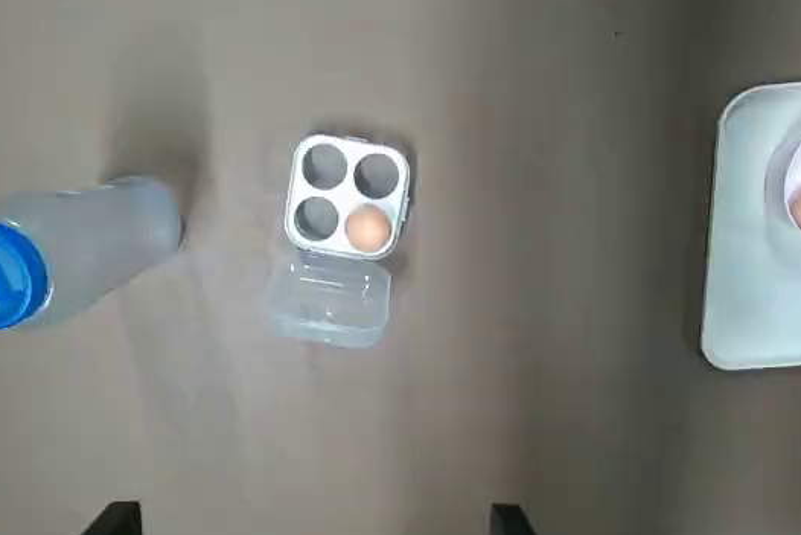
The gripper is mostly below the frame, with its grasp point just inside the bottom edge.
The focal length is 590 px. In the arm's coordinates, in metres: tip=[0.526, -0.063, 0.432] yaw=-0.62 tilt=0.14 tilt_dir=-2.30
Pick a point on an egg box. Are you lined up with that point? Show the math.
Egg box: pixel (351, 182)
Spot straight below the gripper: (356, 258)
Gap right in the picture ≈ -0.005 m
Gap up in the picture ≈ 0.070 m
Picture right, in the arm's axes = (cos(yaw), sin(yaw)) = (cos(-0.62), sin(-0.62)) = (0.814, -0.581)
Picture up, in the arm's axes = (-sin(yaw), cos(yaw)) = (0.581, 0.814)
Move = gap right × picture right + gap up × picture up = -0.005 × (0.814, -0.581) + 0.070 × (0.581, 0.814) = (0.037, 0.060) m
New position = tip + move = (0.526, -0.063) + (0.037, 0.060) = (0.563, -0.003) m
Length of the move = √(0.037² + 0.060²) = 0.070 m
Lined up (within 0.02 m)? 0.070 ≥ 0.02, so no
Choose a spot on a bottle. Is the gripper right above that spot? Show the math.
Bottle: pixel (32, 258)
Spot straight below the gripper: (356, 258)
Gap right in the picture ≈ -0.188 m
Gap up in the picture ≈ 0.035 m
Picture right, in the arm's axes = (cos(yaw), sin(yaw)) = (cos(-0.62), sin(-0.62)) = (0.814, -0.581)
Picture up, in the arm's axes = (-sin(yaw), cos(yaw)) = (0.581, 0.814)
Move = gap right × picture right + gap up × picture up = -0.188 × (0.814, -0.581) + 0.035 × (0.581, 0.814) = (-0.133, 0.138) m
New position = tip + move = (0.526, -0.063) + (-0.133, 0.138) = (0.393, 0.075) m
Length of the move = √((-0.133)² + 0.138²) = 0.192 m
Lined up (within 0.02 m)? 0.192 ≥ 0.02, so no
